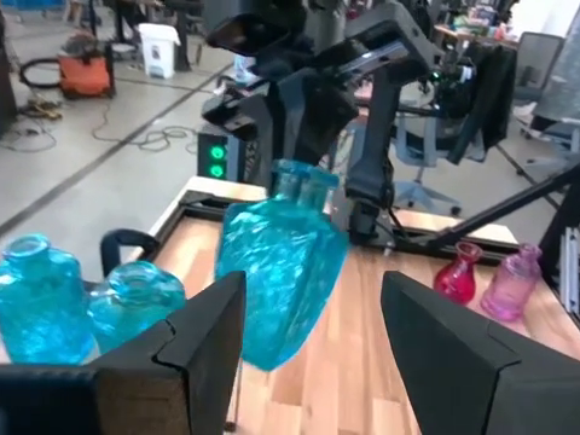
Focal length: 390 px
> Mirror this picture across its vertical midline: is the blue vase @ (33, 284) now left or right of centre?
right
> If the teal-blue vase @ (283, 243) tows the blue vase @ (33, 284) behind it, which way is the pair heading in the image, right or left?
right
